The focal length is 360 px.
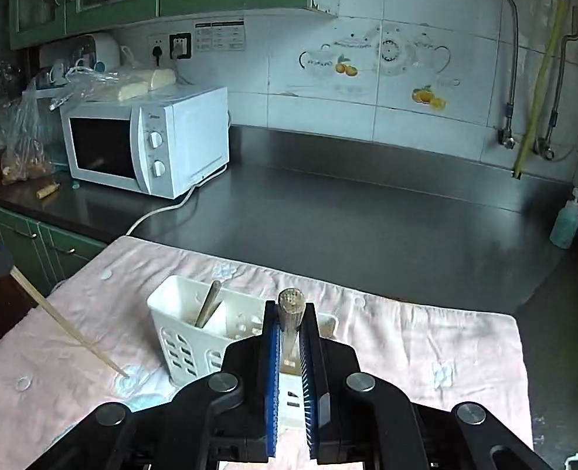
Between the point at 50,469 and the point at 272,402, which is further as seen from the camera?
the point at 272,402

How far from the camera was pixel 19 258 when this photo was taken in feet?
3.369

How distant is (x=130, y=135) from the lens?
0.806 metres

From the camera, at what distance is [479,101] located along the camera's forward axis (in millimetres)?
852

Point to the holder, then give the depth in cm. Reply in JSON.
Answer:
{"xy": [190, 340], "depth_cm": 34.9}

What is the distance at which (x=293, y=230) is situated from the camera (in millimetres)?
800

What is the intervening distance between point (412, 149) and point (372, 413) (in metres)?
1.010

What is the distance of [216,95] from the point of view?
94.4 cm

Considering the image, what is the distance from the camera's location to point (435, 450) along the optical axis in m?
0.060

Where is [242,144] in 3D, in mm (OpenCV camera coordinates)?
(-148, -290, 1131)

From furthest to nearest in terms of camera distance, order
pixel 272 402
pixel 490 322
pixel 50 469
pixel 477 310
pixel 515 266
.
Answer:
pixel 515 266, pixel 477 310, pixel 490 322, pixel 272 402, pixel 50 469

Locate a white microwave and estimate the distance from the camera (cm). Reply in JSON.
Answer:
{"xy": [145, 139], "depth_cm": 81.1}

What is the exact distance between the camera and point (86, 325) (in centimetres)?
49.5

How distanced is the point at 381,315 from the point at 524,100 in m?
0.755

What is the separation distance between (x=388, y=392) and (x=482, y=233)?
0.878 metres

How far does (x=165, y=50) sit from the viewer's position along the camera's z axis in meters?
1.053

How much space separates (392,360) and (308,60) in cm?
83.7

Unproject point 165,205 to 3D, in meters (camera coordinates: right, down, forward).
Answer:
(-0.313, -0.073, 0.878)

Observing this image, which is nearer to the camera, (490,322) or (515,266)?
(490,322)

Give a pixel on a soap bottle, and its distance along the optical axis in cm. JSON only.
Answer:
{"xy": [566, 222], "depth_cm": 74.0}
